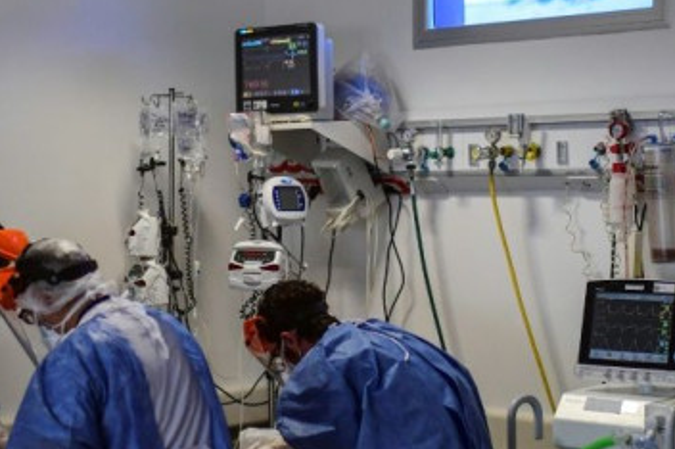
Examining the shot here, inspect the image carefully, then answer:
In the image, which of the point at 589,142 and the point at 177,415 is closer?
the point at 177,415

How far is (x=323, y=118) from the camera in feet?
14.7

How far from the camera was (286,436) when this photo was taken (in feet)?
9.77

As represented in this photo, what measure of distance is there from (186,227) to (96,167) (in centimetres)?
38

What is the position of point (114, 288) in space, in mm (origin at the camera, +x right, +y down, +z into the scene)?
(-429, 124, 2898)

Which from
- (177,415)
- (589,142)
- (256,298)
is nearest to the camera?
(177,415)

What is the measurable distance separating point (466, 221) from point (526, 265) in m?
0.25

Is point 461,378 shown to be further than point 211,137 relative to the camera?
No

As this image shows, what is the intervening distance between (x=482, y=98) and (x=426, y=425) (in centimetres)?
173

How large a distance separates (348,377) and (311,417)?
11 centimetres

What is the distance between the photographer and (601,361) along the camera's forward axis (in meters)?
3.68

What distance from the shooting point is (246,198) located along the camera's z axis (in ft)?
13.0

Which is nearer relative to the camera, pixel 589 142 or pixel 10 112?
pixel 10 112

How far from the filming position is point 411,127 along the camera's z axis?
459 cm

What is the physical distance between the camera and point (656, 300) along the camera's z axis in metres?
3.63

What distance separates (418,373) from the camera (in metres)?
2.96

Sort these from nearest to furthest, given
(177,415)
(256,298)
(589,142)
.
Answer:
1. (177,415)
2. (256,298)
3. (589,142)

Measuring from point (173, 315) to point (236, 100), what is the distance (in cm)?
124

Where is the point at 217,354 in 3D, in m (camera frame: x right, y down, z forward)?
(-0.26, 0.28, 3.20)

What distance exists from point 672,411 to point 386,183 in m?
1.53

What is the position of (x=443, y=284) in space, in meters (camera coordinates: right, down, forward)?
(0.33, 0.18, 4.52)

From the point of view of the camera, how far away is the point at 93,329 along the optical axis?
264 cm

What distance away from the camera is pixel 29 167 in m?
2.91
